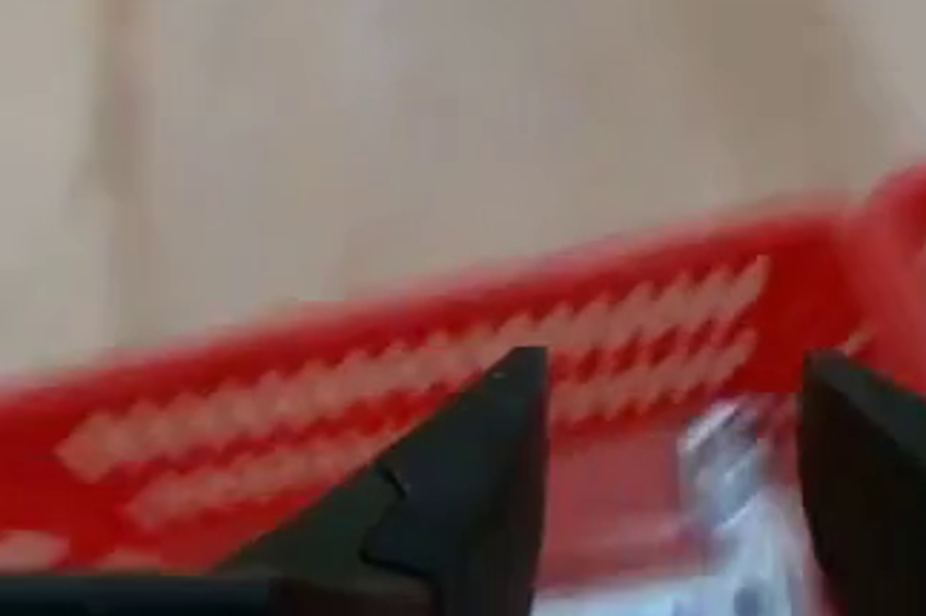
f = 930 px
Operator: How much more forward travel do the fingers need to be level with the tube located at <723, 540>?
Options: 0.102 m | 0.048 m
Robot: 0.048 m
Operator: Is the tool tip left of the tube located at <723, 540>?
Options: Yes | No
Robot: Yes
